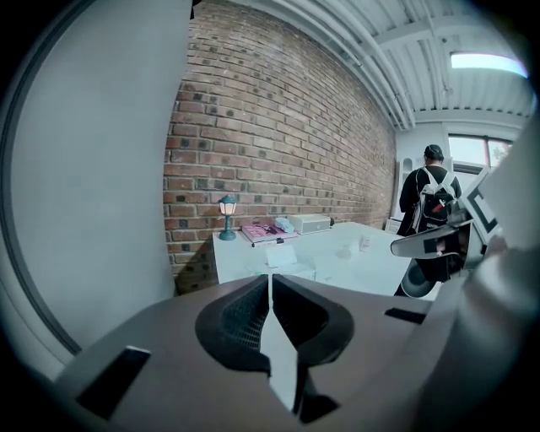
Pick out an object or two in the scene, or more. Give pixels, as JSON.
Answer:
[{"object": "backpack", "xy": [432, 203]}]

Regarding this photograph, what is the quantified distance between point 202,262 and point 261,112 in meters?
0.831

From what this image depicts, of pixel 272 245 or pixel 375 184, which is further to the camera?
pixel 375 184

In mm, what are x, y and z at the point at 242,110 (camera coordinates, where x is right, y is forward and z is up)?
(-126, 517, 506)

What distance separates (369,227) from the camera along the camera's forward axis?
91.0 centimetres

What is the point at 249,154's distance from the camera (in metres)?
0.584

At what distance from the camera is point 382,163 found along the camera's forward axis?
4.603 ft

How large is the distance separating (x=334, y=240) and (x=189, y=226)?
70.4 centimetres

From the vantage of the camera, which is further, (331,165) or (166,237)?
(331,165)

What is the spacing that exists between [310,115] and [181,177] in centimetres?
84.2

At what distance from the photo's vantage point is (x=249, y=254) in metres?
0.415

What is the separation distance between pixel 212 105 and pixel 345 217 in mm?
1282

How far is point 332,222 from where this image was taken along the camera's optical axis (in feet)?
2.881

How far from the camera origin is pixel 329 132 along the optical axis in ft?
2.626

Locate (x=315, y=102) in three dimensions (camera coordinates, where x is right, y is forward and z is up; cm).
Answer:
(32.7, 69.4, 77.5)

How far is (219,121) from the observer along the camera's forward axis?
48.7cm

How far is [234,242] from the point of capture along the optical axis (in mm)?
496

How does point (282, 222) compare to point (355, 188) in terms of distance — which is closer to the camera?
point (282, 222)
